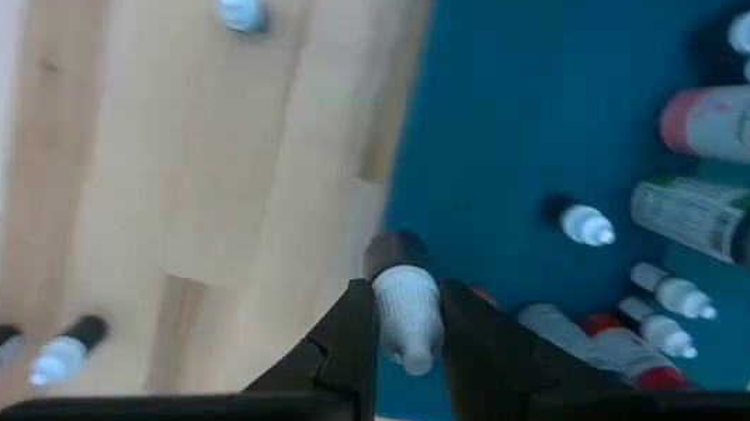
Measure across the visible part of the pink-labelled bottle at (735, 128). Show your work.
Real span ≈ 3.5 cm
Edge pixels: (735, 86), (735, 162)
Span in the image = 162 - 86 = 76 px
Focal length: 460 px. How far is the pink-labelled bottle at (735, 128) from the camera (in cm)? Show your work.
Depth = focal length × real span / span in the image = 460 × 3.5 / 76 = 21.2 cm
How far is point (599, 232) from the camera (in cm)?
20.9
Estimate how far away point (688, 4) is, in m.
0.229
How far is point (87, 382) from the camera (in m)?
0.266
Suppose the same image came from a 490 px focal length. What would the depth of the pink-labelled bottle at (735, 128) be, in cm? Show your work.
Depth = focal length × real span / span in the image = 490 × 3.5 / 76 = 22.6 cm
